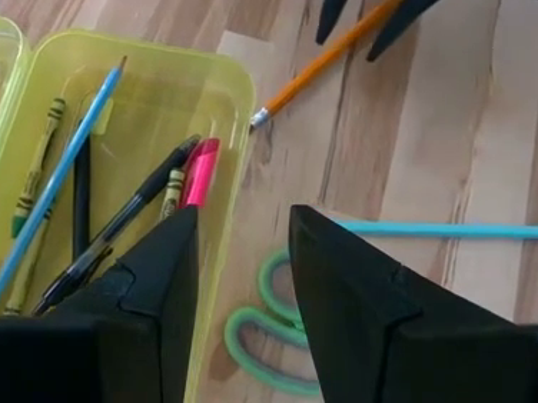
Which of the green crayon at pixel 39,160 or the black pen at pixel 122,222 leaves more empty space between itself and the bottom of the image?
The green crayon.
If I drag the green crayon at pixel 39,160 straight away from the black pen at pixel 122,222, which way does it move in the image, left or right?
Left.
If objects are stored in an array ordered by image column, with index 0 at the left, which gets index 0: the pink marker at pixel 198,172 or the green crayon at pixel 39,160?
The green crayon.
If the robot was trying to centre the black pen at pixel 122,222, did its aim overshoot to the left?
No.
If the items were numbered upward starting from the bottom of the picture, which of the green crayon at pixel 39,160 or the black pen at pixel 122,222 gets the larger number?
The green crayon.
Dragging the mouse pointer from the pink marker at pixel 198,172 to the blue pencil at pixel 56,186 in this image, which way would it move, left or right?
Left.
